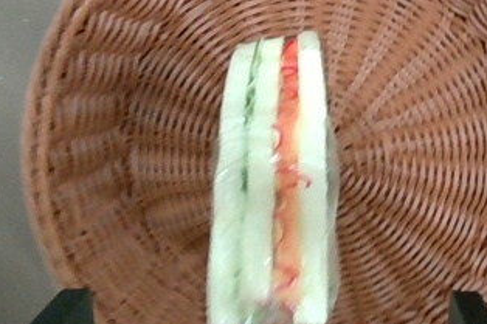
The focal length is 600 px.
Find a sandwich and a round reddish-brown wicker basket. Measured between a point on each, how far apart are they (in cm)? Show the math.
Sandwich: at (272, 194), depth ≈ 25.4 cm
Round reddish-brown wicker basket: at (472, 117), depth ≈ 33.1 cm
Difference in the image plane ≈ 10.8 cm
Depth difference = 33.1 - 25.4 = 7.7 cm
Straight-line distance = √(difference in the image plane² + depth difference²) = √(10.8² + 7.7²) = 13.3 cm
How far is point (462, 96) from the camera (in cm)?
32.9
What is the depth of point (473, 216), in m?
0.339
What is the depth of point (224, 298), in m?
0.233
